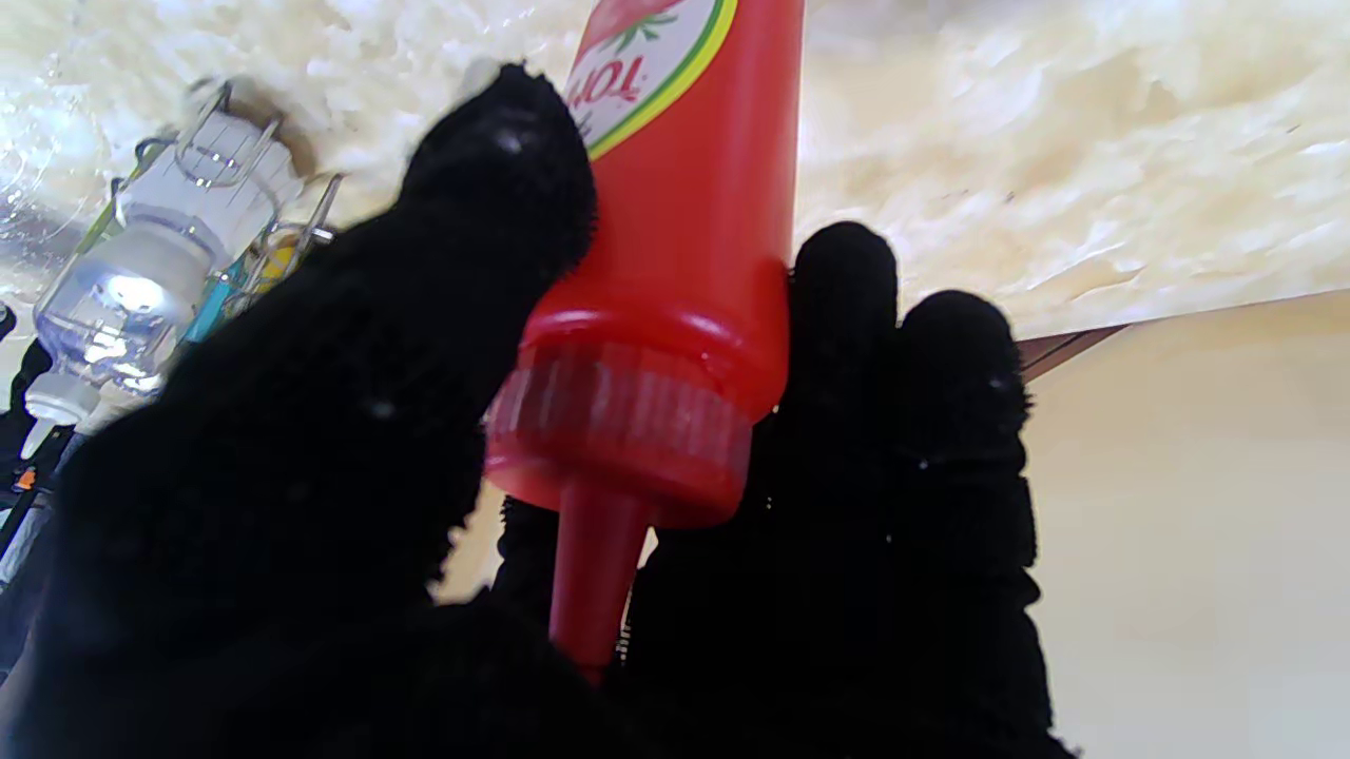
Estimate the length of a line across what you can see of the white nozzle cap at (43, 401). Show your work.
True size ≈ 1.9 cm
Edges: (31, 383), (61, 425)
Size in pixels = sqrt((61 - 31)^2 + (425 - 383)^2) = 52 px
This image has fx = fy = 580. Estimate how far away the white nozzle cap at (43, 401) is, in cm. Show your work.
Distance from the camera = focal length * true size / size in pixels = 580 * 1.9 / 52 = 21.2 cm
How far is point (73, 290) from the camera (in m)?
0.225
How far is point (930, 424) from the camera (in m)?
0.094
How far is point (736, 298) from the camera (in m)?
0.094
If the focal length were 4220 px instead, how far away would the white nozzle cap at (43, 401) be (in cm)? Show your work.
Distance from the camera = focal length * true size / size in pixels = 4220 * 1.9 / 52 = 154.2 cm
